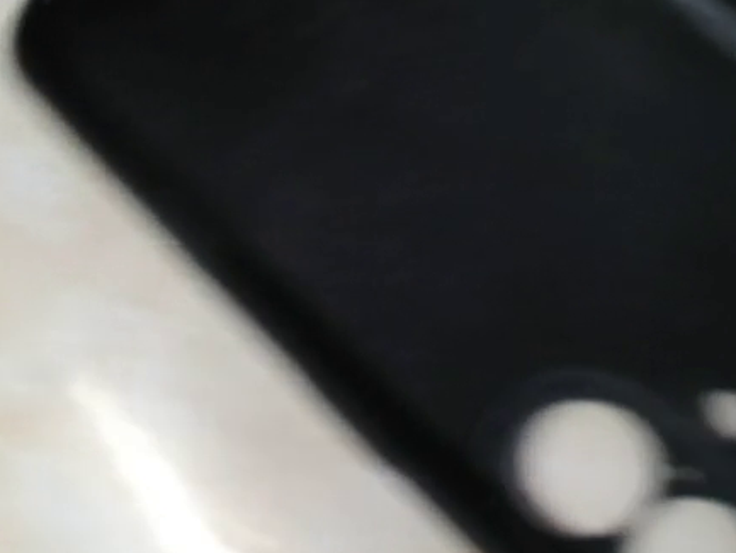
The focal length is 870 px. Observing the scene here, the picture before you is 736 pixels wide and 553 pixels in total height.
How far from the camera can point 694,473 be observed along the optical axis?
0.099 meters

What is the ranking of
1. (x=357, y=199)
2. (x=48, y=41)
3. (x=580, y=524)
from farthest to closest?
(x=48, y=41) → (x=357, y=199) → (x=580, y=524)

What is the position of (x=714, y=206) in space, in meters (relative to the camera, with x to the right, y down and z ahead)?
(0.044, -0.009, 0.107)

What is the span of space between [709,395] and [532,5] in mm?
60

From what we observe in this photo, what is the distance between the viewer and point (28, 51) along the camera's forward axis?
151 millimetres

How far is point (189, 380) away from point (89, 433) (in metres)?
0.019

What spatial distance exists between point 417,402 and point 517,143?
3.8 centimetres

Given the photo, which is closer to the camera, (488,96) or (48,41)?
(488,96)

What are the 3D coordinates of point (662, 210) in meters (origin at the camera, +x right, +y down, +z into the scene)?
(0.038, -0.009, 0.109)

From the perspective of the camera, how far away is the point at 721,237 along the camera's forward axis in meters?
0.105

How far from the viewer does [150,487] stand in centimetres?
12.1

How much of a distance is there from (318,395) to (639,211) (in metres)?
0.049

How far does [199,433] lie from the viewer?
4.76 inches

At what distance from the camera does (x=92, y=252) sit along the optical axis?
0.443ft

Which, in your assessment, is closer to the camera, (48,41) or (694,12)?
(694,12)

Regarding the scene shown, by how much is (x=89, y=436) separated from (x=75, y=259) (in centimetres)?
2.9

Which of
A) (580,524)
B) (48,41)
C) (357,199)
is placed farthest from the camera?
(48,41)

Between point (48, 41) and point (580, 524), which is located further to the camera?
point (48, 41)

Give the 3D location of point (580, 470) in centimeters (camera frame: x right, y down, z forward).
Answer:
(2.6, 2.4, 10.4)

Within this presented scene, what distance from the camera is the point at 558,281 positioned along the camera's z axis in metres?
0.111

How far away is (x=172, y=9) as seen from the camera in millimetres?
142

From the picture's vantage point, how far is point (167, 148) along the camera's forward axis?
0.135 meters
